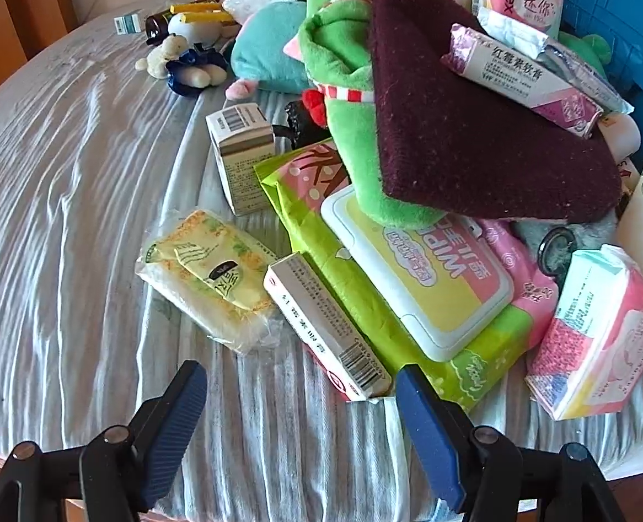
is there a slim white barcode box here yep
